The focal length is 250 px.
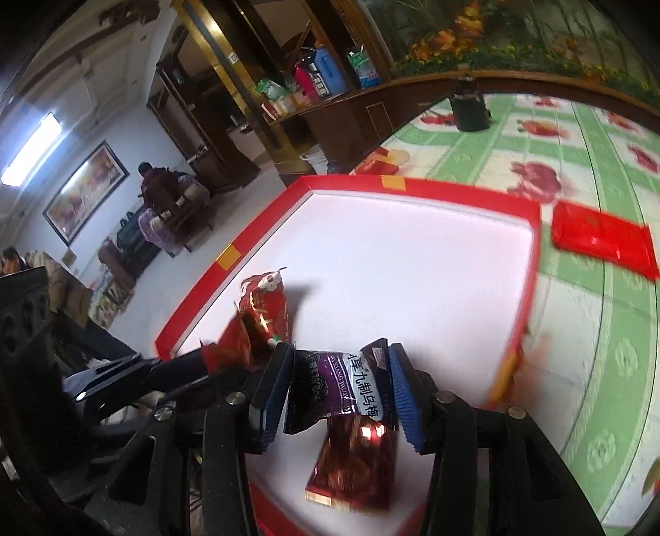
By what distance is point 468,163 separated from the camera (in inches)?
9.83

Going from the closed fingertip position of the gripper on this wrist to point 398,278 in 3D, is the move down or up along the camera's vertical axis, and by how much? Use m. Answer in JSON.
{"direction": "up", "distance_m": 0.040}

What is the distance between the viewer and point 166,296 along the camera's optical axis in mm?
2283

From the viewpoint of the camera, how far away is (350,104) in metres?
1.171

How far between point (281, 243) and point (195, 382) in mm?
184

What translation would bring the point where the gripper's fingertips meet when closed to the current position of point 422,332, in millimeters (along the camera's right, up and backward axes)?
(51, 7, -16)

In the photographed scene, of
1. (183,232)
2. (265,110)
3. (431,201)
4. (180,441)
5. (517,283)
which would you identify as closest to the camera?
(180,441)

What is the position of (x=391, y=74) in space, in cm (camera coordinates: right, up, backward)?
(30.4, 116.9, -103.2)

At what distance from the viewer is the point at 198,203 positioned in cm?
274.3

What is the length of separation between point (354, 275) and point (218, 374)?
0.122 meters

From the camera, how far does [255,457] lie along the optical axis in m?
0.130

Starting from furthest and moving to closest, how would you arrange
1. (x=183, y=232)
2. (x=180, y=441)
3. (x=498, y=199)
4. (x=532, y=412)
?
(x=183, y=232) > (x=498, y=199) > (x=532, y=412) > (x=180, y=441)

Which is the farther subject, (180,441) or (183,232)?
(183,232)

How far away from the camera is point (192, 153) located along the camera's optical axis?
3.616m

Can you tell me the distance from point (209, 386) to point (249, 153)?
411.7 centimetres

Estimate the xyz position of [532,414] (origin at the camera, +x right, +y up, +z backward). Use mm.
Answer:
(103, -69, -90)

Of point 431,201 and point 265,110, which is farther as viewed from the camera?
point 265,110

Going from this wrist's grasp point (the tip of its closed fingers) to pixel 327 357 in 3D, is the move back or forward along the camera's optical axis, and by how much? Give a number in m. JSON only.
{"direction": "back", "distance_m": 0.021}

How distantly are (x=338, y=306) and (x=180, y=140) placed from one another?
5.075 meters

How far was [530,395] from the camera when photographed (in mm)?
97

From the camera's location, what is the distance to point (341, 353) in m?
0.109

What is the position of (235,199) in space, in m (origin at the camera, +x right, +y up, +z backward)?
(-1.391, 1.162, -3.173)

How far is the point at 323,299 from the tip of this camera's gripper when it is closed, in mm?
68

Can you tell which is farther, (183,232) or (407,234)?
(183,232)

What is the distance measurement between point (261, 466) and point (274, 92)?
6.856ft

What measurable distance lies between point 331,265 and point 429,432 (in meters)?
0.164

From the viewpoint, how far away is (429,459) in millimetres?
98
